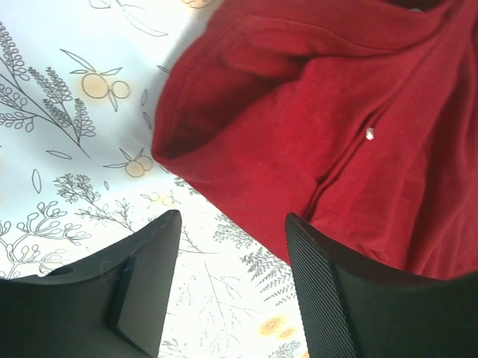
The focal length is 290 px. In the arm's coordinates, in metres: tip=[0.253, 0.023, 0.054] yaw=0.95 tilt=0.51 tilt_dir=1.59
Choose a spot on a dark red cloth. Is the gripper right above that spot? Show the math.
Dark red cloth: at (271, 102)
Spot straight below the gripper: (209, 185)
Gap right in the picture: about 0.031 m
Gap up in the picture: about 0.050 m
Picture right, in the arm's axes = (cos(yaw), sin(yaw)) = (cos(0.95), sin(0.95)) = (0.582, 0.813)
Picture up, in the arm's axes = (-sin(yaw), cos(yaw)) = (-0.813, 0.582)
Move = gap right * picture right + gap up * picture up = 0.031 * (0.582, 0.813) + 0.050 * (-0.813, 0.582) = (-0.023, 0.054) m
Target = tip + move = (0.253, 0.023) + (-0.023, 0.054) = (0.230, 0.077) m
Distance to move = sqrt((-0.023)^2 + 0.054^2) = 0.059 m
Lined up (within 0.02 m)? 0.059 >= 0.02, so no
